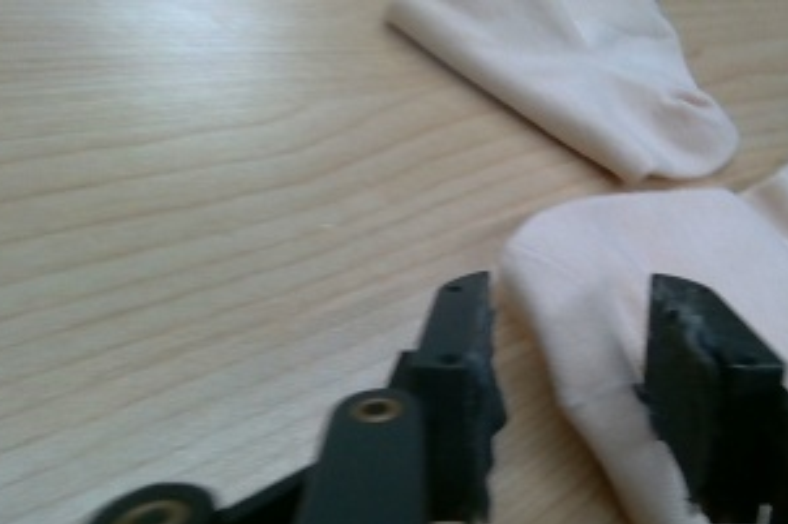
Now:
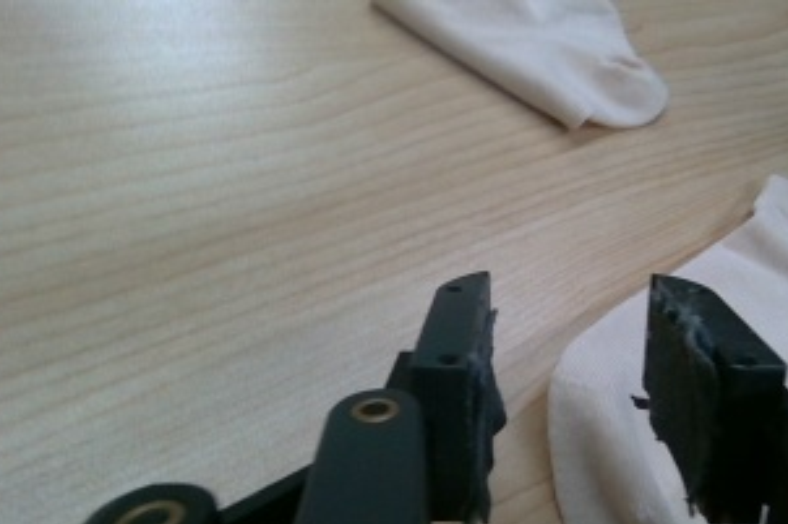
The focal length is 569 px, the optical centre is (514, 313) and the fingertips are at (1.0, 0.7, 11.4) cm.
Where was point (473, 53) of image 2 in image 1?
[509, 87]
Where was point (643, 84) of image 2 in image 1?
[711, 126]
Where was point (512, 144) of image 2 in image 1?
[555, 200]
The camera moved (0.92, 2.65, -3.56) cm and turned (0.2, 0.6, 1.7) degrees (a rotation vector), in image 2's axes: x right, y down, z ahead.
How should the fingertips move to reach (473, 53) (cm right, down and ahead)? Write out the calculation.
Same point in image 1: (509, 87)
Lens distortion: small
With the camera's turn undone = (509, 87) rotated by (-0.2, -0.6, -1.7) degrees = (496, 90)
Shift in y = 90 − 53 = 37 px
Pixels from centre = 90 − 313 = -223 px
Depth = (focal length × move down − pixels from centre × move ahead) / shift = (569 × 2.65 − (-223) × (-3.56)) / 37 = (1507.85 − 793.88) / 37 = 713.97 / 37 = 19.3 cm
Right of the camera = (x − centre x) × depth / focal length = (473 − 514) × 19.3 / 569 = -1.4 cm
Down from the camera = (y − centre y) × depth / focal length = (53 − 313) × 19.3 / 569 = -8.8 cm
From the fingertips = (right, down, depth) − fingertips = (-1.4, -8.8, 19.3) − (1.0, 0.7, 11.4) = (-2.4, -9.5, 7.9) cm
Is that point where the fingertips would close? no
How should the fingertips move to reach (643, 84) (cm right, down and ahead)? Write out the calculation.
Same point in image 1: (711, 126)
Lens distortion: small
With the camera's turn undone = (711, 126) rotated by (-0.2, -0.6, -1.7) degrees = (699, 123)
Shift in x = 699 − 643 = 56 px
Pixels from centre = 699 − 514 = 185 px
Depth = (focal length × move right − pixels from centre × move ahead) / shift = (569 × 0.92 − 185 × (-3.56)) / 56 = (523.48 − (-658.6)) / 56 = 1182.08 / 56 = 21.1 cm
Right of the camera = (x − centre x) × depth / focal length = (643 − 514) × 21.1 / 569 = 4.8 cm
Down from the camera = (y − centre y) × depth / focal length = (84 − 313) × 21.1 / 569 = -8.5 cm
From the fingertips = (right, down, depth) − fingertips = (4.8, -8.5, 21.1) − (1.0, 0.7, 11.4) = (3.8, -9.2, 9.7) cm
Is that point where the fingertips would close? no
